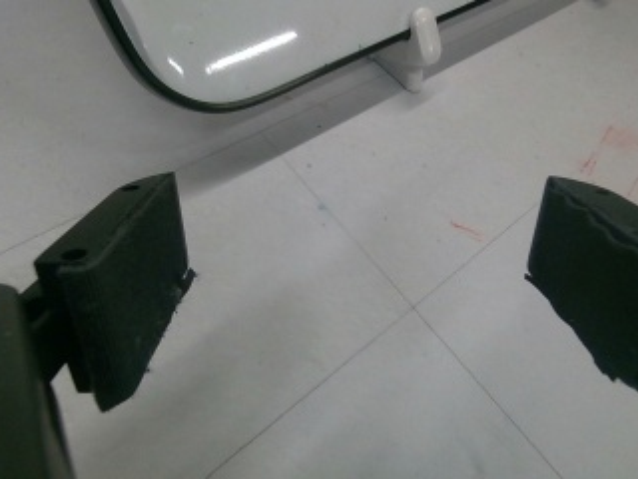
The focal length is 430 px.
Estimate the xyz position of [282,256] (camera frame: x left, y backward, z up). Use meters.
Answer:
(0.013, -0.151, -0.006)

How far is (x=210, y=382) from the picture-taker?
12.7cm

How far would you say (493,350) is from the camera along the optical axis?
145mm

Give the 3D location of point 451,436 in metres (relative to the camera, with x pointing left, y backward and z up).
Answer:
(-0.040, -0.129, -0.060)

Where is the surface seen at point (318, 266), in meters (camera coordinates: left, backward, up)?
(0.000, -0.151, -0.009)

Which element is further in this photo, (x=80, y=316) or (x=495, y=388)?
(x=495, y=388)

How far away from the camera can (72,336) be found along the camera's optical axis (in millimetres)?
69

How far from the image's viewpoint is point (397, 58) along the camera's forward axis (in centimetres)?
19.3

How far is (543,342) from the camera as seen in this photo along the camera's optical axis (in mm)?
150

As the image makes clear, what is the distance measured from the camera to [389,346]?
0.462 feet

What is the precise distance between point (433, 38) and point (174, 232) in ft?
0.473

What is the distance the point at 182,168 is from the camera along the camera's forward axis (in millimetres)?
163

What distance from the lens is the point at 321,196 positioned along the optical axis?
0.544 ft

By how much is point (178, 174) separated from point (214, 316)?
0.188 feet

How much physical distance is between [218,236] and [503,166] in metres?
0.126

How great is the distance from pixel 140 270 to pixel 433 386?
9.9 centimetres

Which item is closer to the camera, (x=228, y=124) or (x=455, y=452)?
(x=455, y=452)

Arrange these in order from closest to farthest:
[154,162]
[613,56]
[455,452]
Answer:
[455,452]
[154,162]
[613,56]

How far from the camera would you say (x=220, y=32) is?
0.137 metres

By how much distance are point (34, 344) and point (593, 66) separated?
0.933 ft

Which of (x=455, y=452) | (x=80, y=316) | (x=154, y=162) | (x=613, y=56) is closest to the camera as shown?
(x=80, y=316)

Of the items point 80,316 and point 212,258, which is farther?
point 212,258

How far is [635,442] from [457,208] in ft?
0.324
